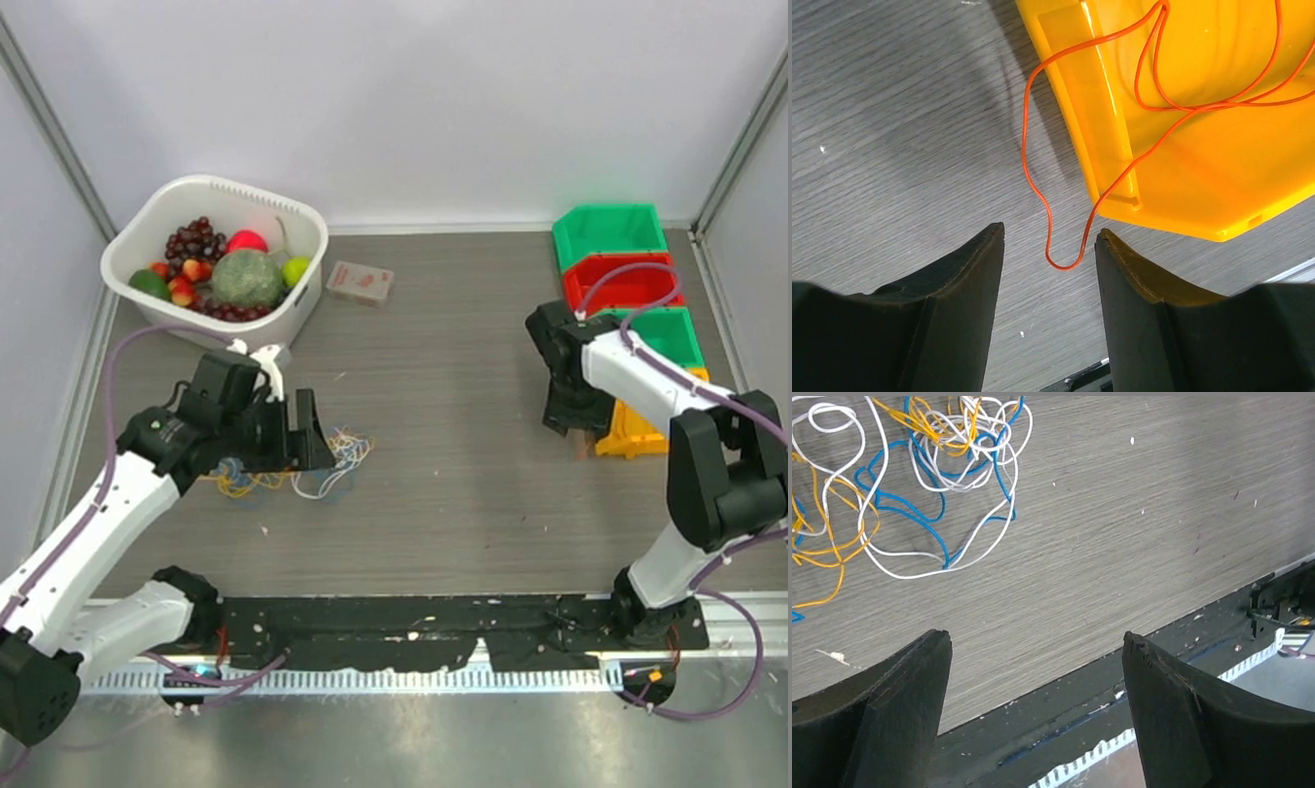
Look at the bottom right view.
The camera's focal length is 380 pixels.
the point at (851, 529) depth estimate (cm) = 24
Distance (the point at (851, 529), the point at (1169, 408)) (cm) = 27
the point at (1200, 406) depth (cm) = 34
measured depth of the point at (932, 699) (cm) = 12
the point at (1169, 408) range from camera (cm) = 32
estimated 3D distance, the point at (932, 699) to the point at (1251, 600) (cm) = 45
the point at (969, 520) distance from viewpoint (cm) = 27
